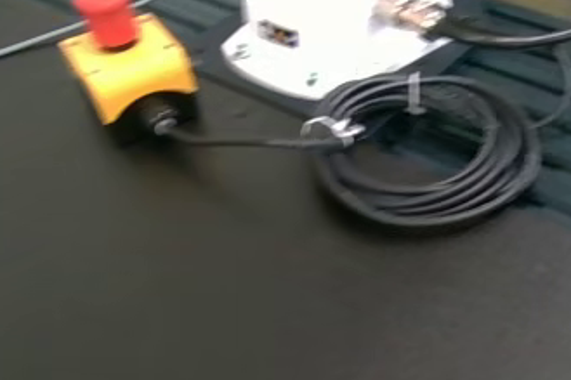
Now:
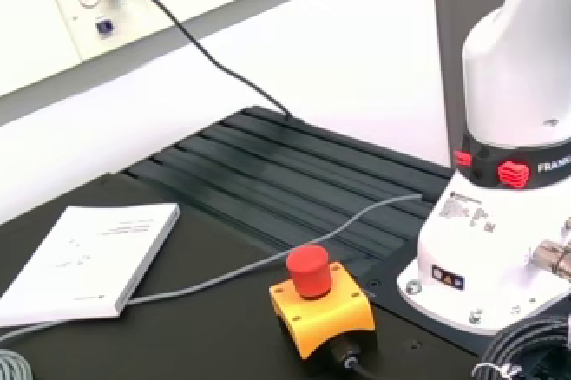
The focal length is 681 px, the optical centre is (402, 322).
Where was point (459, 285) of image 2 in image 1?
[291, 42]
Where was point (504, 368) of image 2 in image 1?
[341, 124]
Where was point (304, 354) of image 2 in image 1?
[109, 117]
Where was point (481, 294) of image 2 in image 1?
[318, 53]
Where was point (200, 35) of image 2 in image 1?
out of view
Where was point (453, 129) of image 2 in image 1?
out of view
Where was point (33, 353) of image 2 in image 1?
out of view
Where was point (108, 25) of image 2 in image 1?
out of view
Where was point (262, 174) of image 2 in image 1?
out of view
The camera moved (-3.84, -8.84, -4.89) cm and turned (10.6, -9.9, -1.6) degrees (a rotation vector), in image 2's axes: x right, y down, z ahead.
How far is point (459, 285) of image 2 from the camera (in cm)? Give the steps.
In image 1: (291, 42)
Lens distortion: small
Corrected for the turn = (291, 42) rotated by (-10.6, 9.9, 1.6) degrees = (418, 182)
Shift in y = 182 − 285 = -103 px
Pixels from centre = 182 − 322 = -140 px
Depth = (focal length × move down − pixels from centre × move ahead) ÷ shift = (681 × (-8.84) − (-140) × (-4.89)) ÷ (-103) = (-6020.04 − 684.6) ÷ (-103) = -6704.64 ÷ (-103) = 65.1 cm
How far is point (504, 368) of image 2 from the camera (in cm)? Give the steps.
In image 1: (341, 124)
Lens distortion: small
Corrected for the turn = (341, 124) rotated by (-10.6, 9.9, 1.6) degrees = (463, 255)
Shift in y = 255 − 368 = -113 px
Pixels from centre = 255 − 322 = -67 px
Depth = (focal length × move down − pixels from centre × move ahead) ÷ shift = (681 × (-8.84) − (-67) × (-4.89)) ÷ (-113) = (-6020.04 − 327.63) ÷ (-113) = -6347.67 ÷ (-113) = 56.2 cm
